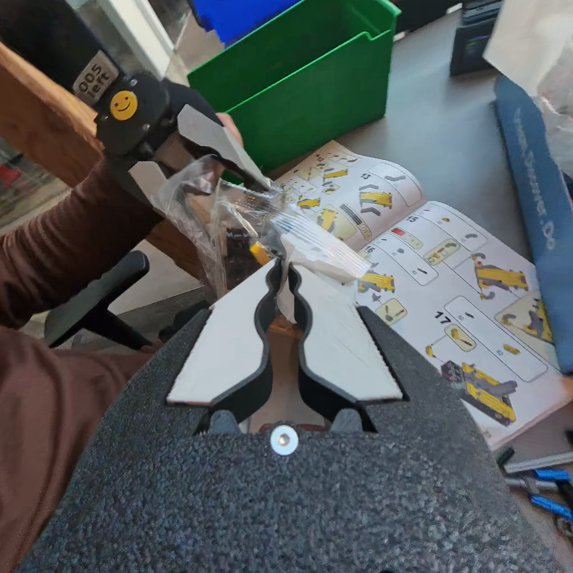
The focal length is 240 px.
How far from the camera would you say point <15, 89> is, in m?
0.475

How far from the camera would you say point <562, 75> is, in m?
0.163

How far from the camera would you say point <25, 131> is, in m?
0.535

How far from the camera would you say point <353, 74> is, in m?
0.284

